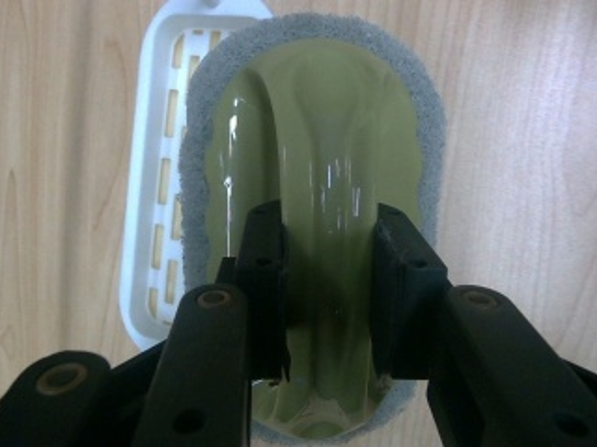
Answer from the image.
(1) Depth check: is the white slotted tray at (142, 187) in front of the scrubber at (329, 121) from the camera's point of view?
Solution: nope
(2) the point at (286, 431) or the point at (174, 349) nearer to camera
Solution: point at (174, 349)
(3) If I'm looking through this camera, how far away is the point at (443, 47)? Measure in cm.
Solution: 17.0
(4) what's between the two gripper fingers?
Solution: the green handle
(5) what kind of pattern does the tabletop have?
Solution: light wood grain
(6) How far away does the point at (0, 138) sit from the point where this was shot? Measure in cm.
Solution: 22.1
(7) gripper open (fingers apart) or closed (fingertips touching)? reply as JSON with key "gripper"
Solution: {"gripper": "open"}
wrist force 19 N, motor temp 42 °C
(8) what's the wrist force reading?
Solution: 19 N
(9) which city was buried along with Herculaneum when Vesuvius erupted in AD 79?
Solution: Pompeii
